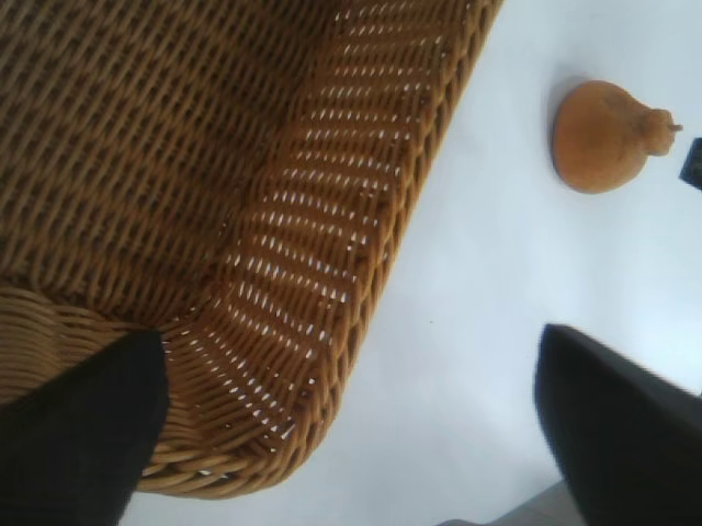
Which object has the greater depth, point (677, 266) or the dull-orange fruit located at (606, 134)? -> point (677, 266)
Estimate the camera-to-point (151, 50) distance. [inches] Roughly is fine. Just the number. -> 9
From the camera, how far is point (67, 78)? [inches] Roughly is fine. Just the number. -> 8
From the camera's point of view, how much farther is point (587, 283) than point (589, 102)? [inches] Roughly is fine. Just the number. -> 3
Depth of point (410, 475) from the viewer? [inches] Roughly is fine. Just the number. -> 15
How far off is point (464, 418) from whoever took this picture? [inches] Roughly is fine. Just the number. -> 16
